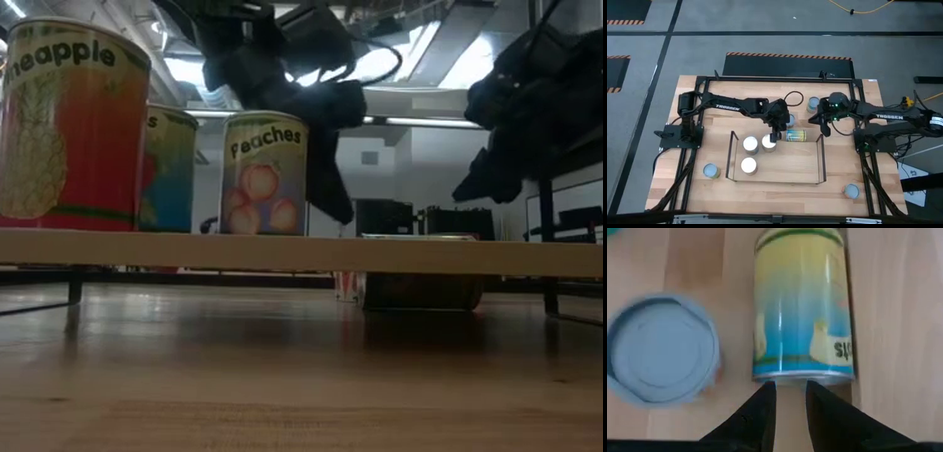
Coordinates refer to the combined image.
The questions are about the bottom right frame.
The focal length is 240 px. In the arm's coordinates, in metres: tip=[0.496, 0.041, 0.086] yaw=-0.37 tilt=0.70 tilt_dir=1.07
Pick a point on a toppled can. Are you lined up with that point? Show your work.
Toppled can: at (804, 300)
Where the gripper would land if lowered vertically: (777, 400)
Offset right in the picture ≈ 0.013 m
Offset up in the picture ≈ 0.055 m
Picture right, in the arm's axes = (cos(yaw), sin(yaw)) = (cos(-0.37), sin(-0.37)) = (0.932, -0.362)
Picture up, in the arm's axes = (-sin(yaw), cos(yaw)) = (0.362, 0.932)
Move = offset right · picture right + offset up · picture up = 0.013 · (0.932, -0.362) + 0.055 · (0.362, 0.932) = (0.032, 0.047) m
Goal = tip + move = (0.496, 0.041) + (0.032, 0.047) = (0.528, 0.088) m
Length of the move = √(0.032² + 0.047²) = 0.057 m
Lined up (within 0.02 m)? 0.057 ≥ 0.02, so no
